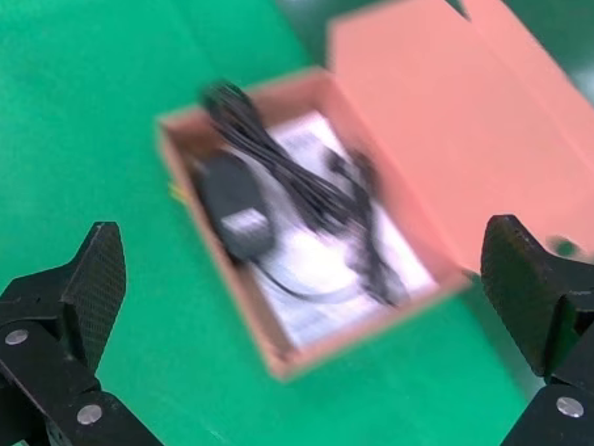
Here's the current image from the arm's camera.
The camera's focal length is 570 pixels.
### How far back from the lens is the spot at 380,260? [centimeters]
50.7 cm

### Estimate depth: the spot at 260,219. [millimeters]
483 mm

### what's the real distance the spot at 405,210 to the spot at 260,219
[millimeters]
130 mm

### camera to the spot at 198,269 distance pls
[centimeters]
50.0 cm

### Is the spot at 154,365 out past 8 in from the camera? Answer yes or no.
yes

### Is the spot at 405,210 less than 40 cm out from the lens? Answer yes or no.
no

